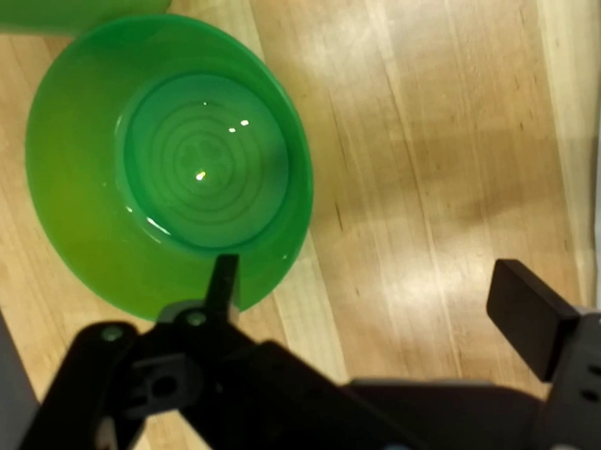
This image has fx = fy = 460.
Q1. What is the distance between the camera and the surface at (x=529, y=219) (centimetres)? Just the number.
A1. 20

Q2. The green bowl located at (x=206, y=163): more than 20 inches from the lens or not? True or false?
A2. False

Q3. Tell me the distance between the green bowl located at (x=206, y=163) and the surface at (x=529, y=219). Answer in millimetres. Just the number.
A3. 147

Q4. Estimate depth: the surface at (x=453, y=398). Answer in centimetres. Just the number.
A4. 9

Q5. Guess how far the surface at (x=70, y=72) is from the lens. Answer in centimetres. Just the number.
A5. 18

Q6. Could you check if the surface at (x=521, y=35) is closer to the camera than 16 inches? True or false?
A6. True

